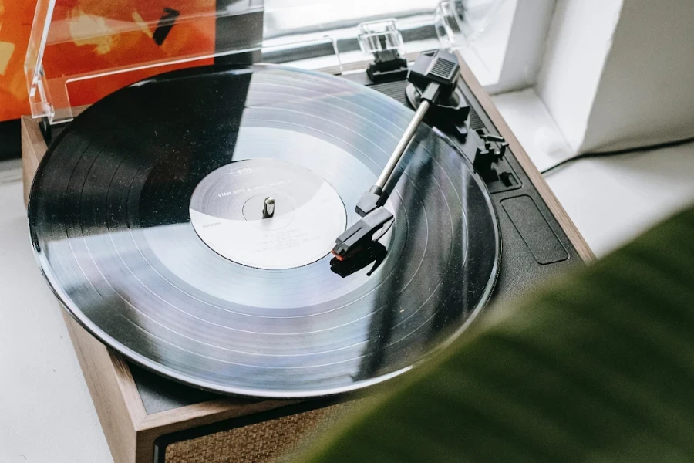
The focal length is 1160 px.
The length of the record label at [274, 233] is what in centimeters? Don't use digits.
Ten centimetres
Where along the depth axis is the black tonearm arm, counting from the camera in centimeters? Don't use digits.
Seventy-five centimetres
how long the vinyl record is in centimeters? Don't use digits.
Twenty-nine centimetres
